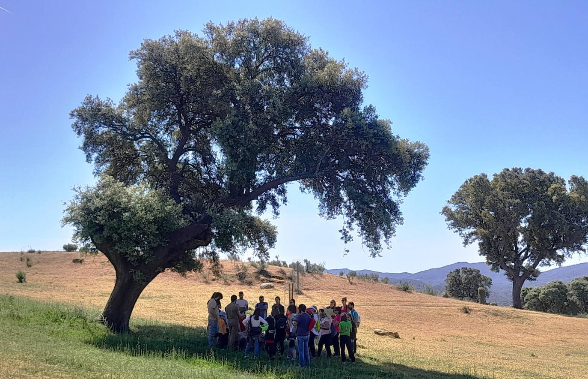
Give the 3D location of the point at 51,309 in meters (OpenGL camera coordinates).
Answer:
(-9.50, -4.69, -16.94)

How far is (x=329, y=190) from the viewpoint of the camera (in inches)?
720

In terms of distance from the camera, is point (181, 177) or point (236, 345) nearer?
point (236, 345)

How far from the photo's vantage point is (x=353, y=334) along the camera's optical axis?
1518 cm

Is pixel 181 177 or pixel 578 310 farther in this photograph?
pixel 578 310

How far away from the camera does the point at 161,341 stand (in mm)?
14773

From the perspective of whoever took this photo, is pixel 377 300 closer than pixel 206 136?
No

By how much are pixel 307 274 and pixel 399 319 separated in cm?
1708

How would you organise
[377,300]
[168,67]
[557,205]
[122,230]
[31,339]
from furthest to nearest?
[557,205] → [377,300] → [168,67] → [122,230] → [31,339]

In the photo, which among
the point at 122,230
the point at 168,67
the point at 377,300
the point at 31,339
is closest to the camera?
the point at 31,339

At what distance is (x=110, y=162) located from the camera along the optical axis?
1969 cm

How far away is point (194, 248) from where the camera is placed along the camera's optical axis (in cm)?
1627

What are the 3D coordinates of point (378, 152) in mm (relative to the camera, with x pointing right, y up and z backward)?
(3327, 1433, -16906)

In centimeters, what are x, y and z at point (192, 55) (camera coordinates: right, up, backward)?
(-406, 539, -1733)

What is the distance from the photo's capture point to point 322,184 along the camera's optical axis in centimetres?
1845

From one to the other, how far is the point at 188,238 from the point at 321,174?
5514 mm

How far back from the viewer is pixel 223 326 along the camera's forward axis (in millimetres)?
14461

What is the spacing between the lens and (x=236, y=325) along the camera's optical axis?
14.4m

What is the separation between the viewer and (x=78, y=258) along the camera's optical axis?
1849 inches

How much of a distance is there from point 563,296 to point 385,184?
46692mm

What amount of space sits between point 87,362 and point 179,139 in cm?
1167

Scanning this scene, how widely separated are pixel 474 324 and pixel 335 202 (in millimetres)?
20155

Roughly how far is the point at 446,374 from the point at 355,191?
6.86 meters
